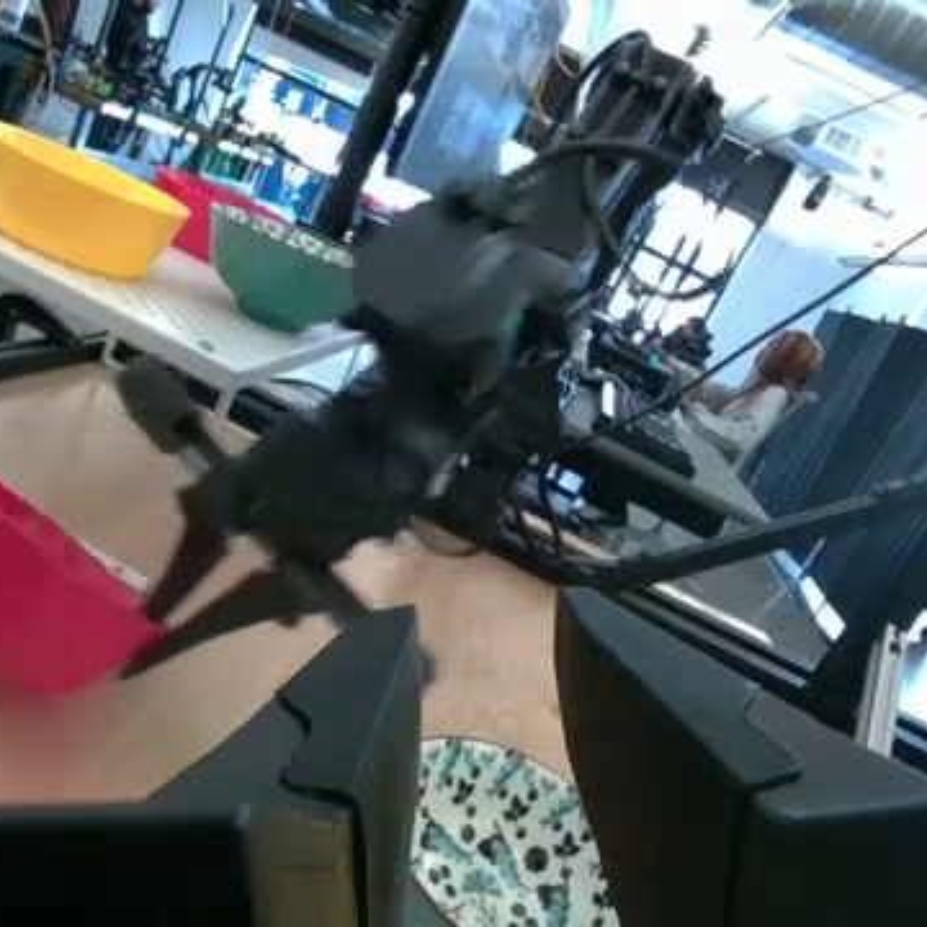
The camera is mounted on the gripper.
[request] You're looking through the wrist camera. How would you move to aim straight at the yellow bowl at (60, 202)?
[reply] Left: 18.6 centimetres, up: 4.0 centimetres
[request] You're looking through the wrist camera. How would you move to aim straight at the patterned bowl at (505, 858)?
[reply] Right: 3.4 centimetres, down: 22.0 centimetres
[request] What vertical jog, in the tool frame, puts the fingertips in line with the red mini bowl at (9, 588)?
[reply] Down: 8.2 centimetres
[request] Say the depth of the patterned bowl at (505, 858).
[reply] 35.4 centimetres
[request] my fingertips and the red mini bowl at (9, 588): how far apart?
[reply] 23.4 centimetres
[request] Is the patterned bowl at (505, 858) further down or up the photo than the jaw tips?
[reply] Down
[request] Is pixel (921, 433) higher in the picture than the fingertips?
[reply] Yes
